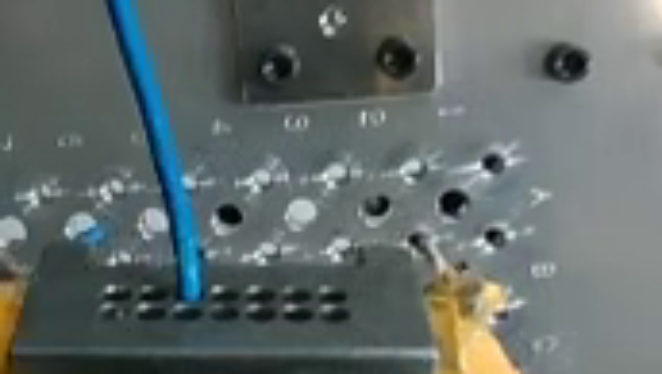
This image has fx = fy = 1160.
1. Could you work out the distance between the point at (521,152) and the point at (163,28)? Answer in cm.
around 10.4 cm
2. Quick check: how far is the point at (282,221) from the point at (567,294)? Answer in cm.
around 8.6 cm
3. how far away is the point at (209,225) from the camera in this shot
Answer in cm.
around 31.6 cm
